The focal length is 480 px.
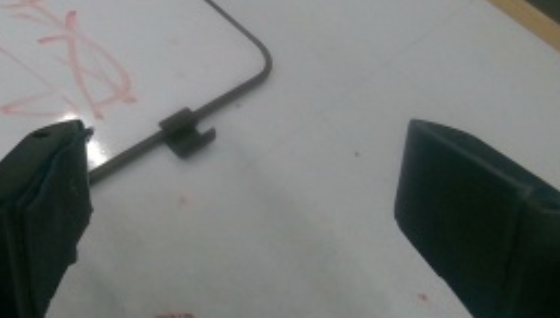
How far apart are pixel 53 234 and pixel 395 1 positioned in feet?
1.014

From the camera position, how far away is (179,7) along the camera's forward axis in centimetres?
24.1

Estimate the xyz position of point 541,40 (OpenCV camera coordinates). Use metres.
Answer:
(0.191, -0.089, 0.379)

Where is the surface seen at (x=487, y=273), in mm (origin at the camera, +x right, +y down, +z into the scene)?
(32, 18, 82)

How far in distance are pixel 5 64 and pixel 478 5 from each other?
33.6cm

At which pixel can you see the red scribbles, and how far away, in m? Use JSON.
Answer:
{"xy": [55, 44], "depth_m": 0.194}

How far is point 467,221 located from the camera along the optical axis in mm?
85

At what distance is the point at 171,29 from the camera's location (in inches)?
9.00

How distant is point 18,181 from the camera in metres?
0.068

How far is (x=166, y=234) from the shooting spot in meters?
0.169

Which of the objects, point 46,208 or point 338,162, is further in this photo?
point 338,162

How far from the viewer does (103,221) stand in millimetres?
162

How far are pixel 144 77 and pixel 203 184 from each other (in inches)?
2.26

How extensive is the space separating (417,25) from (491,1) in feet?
0.360

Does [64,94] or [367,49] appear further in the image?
[367,49]

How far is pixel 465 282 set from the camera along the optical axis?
0.283 feet

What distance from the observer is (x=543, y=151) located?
0.295 metres

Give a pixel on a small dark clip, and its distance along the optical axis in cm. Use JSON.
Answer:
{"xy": [186, 136], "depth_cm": 19.3}

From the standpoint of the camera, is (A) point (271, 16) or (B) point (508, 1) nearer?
(A) point (271, 16)
